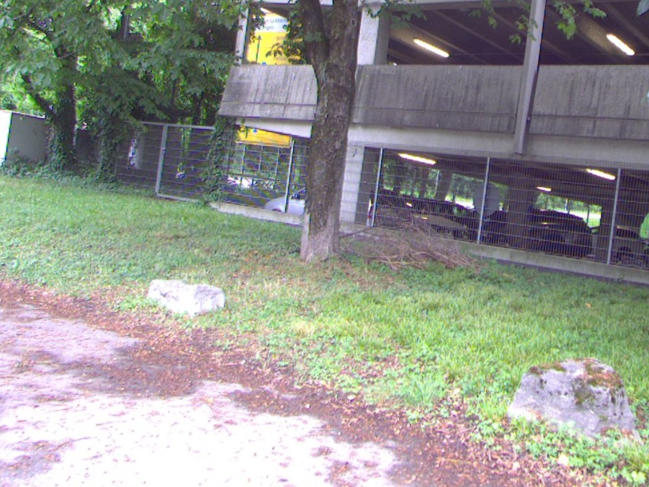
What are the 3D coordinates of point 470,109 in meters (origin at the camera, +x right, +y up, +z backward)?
(2.67, 2.38, -12.80)

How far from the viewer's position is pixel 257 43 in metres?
31.2

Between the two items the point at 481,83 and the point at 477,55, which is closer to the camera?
the point at 481,83

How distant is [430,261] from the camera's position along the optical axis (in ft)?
31.3

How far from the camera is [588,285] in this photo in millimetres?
9330

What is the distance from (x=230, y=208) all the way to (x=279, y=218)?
1.64m

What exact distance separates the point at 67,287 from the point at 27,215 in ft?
17.2

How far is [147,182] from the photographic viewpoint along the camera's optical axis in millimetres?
23994

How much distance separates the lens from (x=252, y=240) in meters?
11.5

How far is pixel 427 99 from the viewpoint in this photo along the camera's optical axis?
13539mm

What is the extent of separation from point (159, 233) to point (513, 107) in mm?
6159

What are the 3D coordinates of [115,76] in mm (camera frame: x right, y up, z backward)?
(-5425, 4325, -20338)

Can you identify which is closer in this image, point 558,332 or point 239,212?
point 558,332

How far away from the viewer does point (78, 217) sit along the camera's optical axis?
41.0 feet

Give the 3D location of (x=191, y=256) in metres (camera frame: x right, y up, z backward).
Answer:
(-1.59, -0.14, -9.38)

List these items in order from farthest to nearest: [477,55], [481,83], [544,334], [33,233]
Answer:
[477,55]
[481,83]
[33,233]
[544,334]

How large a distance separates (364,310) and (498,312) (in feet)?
4.39

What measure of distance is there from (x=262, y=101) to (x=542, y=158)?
7.14 metres

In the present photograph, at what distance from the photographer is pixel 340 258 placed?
8984 millimetres

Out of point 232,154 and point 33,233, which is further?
point 232,154

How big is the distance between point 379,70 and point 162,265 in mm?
7538

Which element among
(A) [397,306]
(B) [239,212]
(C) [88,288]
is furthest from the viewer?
(B) [239,212]

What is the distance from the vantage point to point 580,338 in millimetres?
5910
